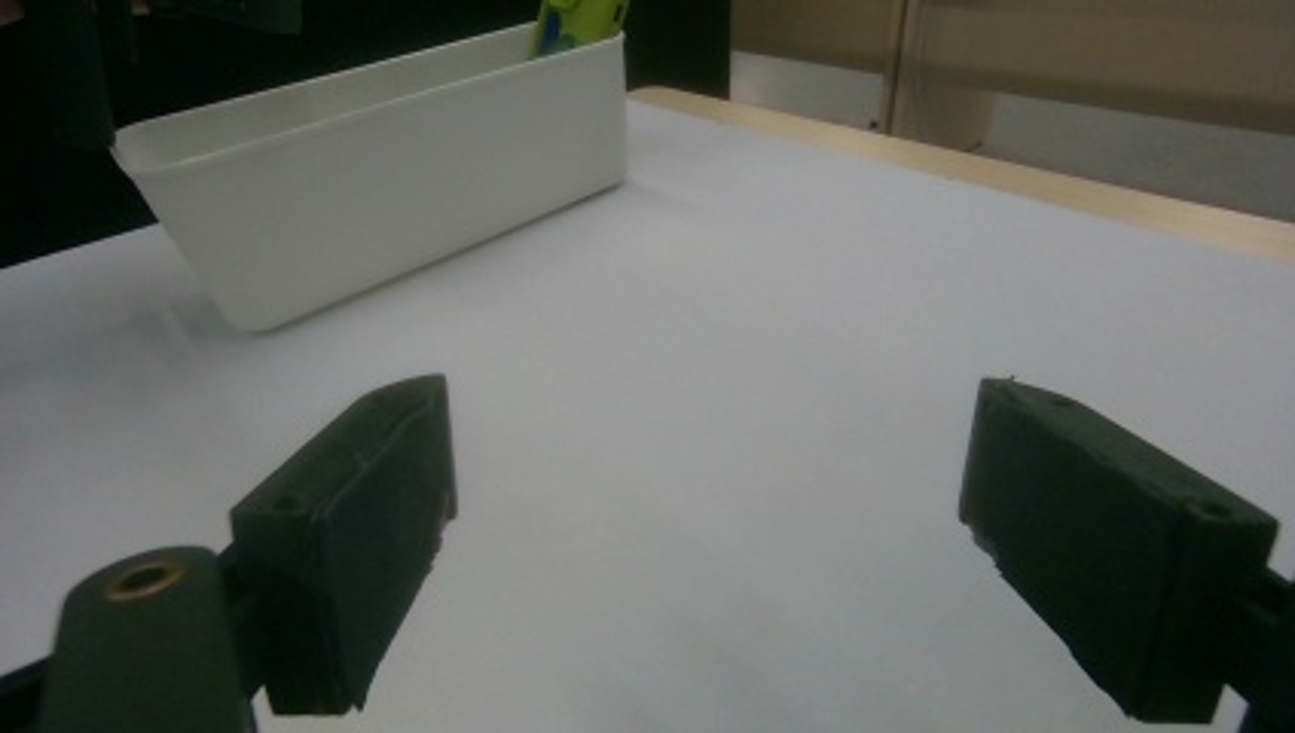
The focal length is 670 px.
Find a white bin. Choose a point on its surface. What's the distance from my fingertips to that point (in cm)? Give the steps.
Where the fingertips would meet: at (699, 404), depth ≈ 11.2 cm
White bin: at (325, 181), depth ≈ 32.7 cm
Ahead = object depth - fingertip depth = 32.7 - 11.2 = 21.5 cm
Right of the fingertips ≈ -16.8 cm
Down from the fingertips ≈ -9.8 cm
Distance = √(ahead² + right² + down²) = √(21.5² + (-16.8)² + (-9.8)²) = 29.0 cm
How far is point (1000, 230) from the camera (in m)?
0.364
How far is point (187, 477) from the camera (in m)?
0.270
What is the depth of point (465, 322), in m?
0.342
